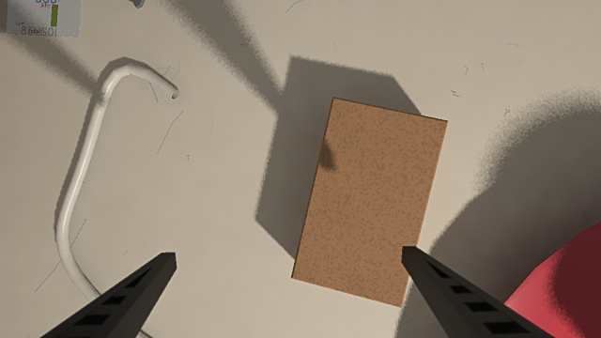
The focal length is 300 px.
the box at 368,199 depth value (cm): 12.5
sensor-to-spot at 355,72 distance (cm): 14.6
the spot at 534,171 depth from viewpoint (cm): 13.9
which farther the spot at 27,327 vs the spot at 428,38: spot at 27,327
